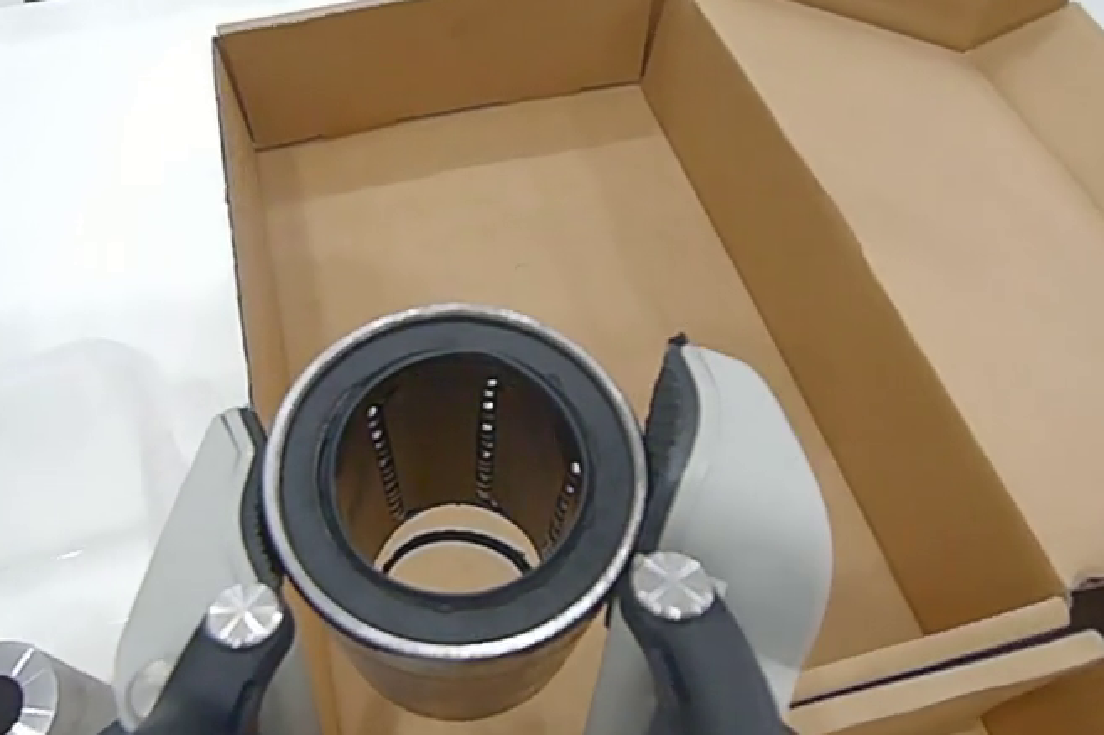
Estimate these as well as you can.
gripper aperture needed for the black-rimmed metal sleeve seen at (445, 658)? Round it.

0.05 m.

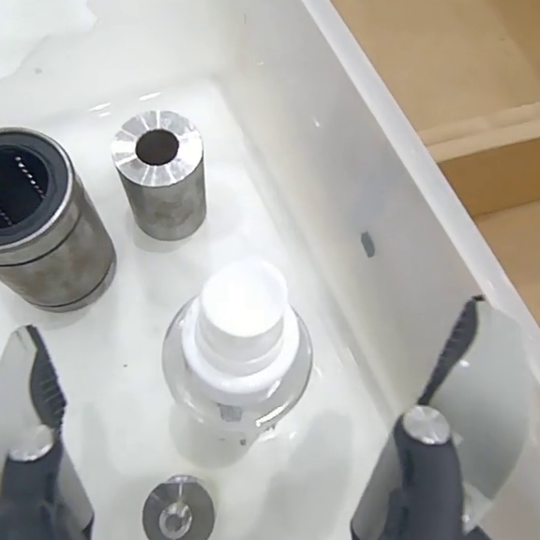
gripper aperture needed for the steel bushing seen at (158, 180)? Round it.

0.03 m.

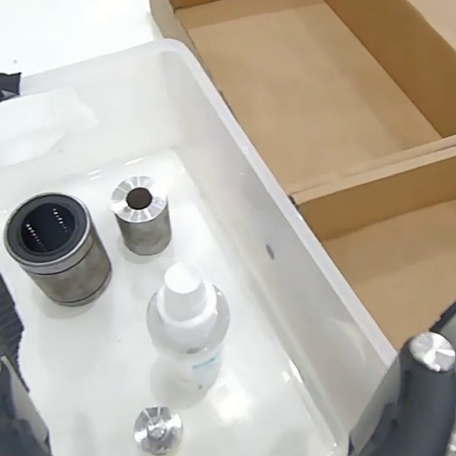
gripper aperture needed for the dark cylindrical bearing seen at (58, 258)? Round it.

0.05 m.

